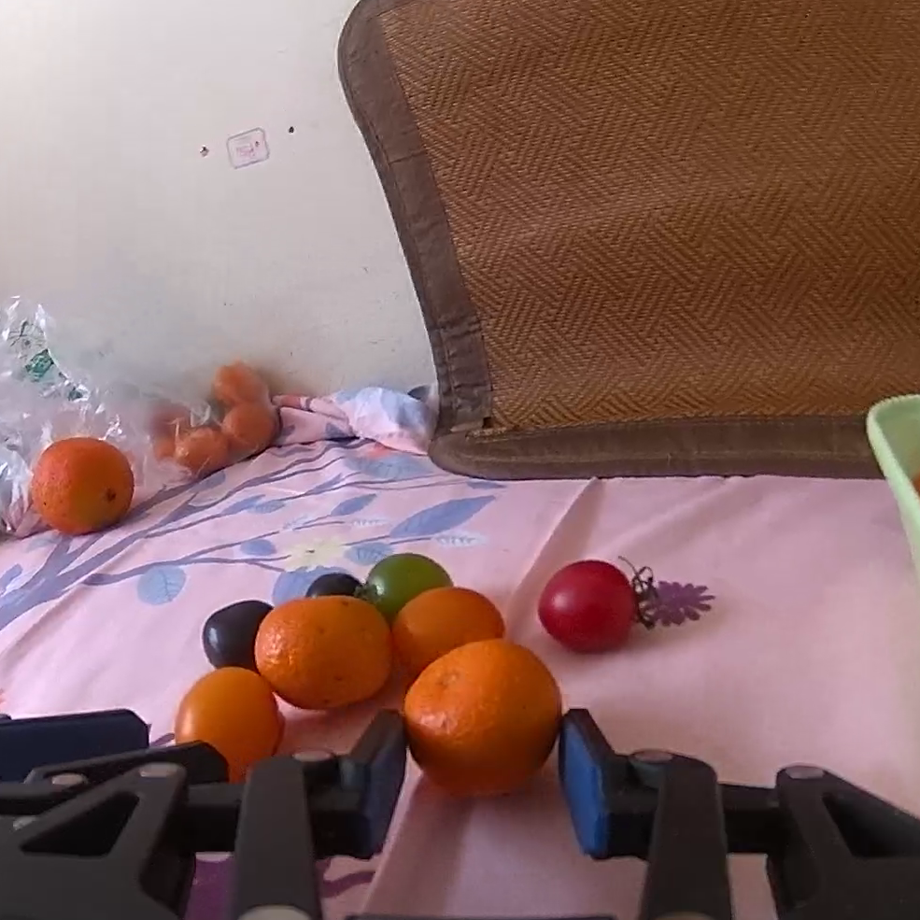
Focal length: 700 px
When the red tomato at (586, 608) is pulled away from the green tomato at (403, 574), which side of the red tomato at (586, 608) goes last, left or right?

left

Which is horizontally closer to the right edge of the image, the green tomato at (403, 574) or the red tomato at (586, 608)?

the red tomato

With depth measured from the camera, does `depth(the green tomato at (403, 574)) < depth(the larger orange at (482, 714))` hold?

no

